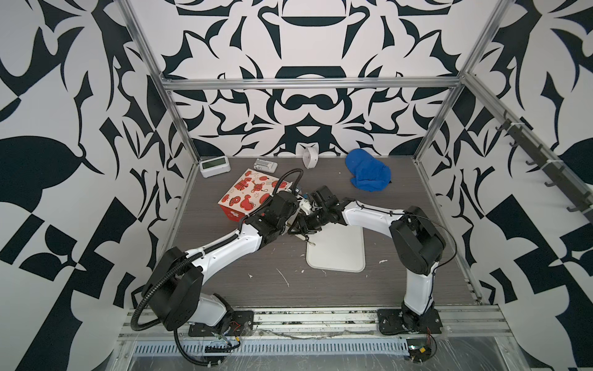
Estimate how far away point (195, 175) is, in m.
1.194
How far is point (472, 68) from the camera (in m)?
0.888
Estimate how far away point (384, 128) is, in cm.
116.1
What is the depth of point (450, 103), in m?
1.012
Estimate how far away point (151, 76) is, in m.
0.914
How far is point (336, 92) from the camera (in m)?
1.005
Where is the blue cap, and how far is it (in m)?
(370, 173), 1.147 m
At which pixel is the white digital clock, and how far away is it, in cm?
(208, 168), 112.2 cm
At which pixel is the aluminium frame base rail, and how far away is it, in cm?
(485, 326), 74.5 cm
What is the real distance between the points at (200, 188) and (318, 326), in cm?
79.4
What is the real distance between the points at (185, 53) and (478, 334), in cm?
137.7
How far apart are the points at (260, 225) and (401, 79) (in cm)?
82.5
